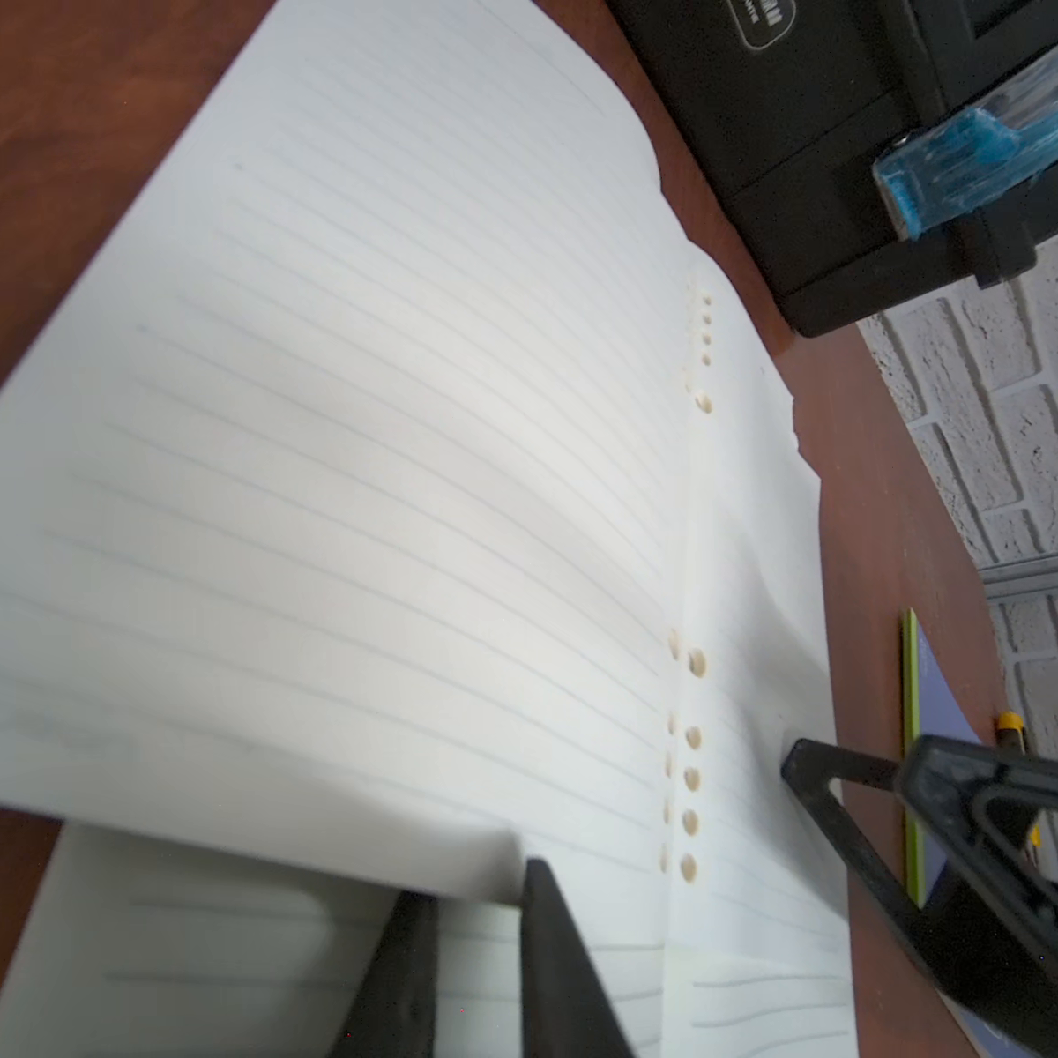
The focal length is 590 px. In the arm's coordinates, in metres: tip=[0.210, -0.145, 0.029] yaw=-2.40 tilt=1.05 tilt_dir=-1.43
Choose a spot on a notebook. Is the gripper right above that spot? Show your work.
Notebook: at (346, 578)
Where the gripper would land: (448, 873)
Offset right in the image ~ -0.025 m
Offset up in the image ~ 0.043 m
Image right, in the arm's axes = (cos(yaw), sin(yaw)) = (cos(-2.40), sin(-2.40)) = (-0.737, -0.675)
Image up, in the arm's axes = (-sin(yaw), cos(yaw)) = (0.675, -0.737)
Move = offset right * image right + offset up * image up = -0.025 * (-0.737, -0.675) + 0.043 * (0.675, -0.737) = (0.047, -0.015) m
Goal = tip + move = (0.210, -0.145) + (0.047, -0.015) = (0.257, -0.160) m
Length of the move = sqrt(0.047**2 + (-0.015)**2) = 0.049 m
Lined up (within 0.02 m)? 0.049 >= 0.02, so no
